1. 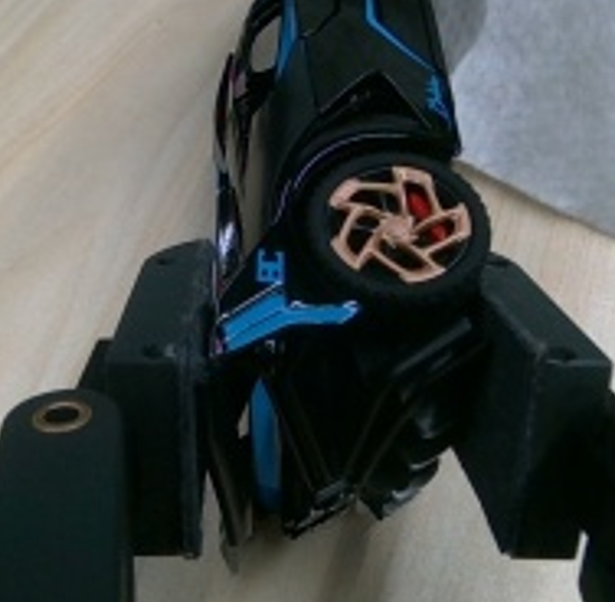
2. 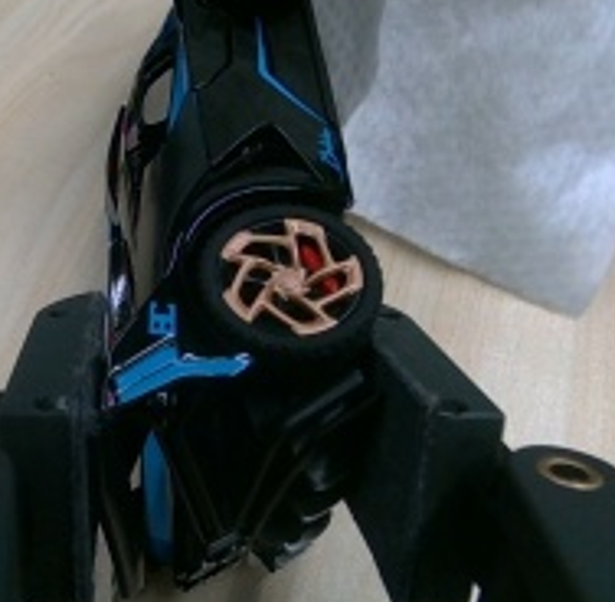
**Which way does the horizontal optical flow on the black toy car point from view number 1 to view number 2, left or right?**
left

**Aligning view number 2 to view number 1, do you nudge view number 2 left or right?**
right

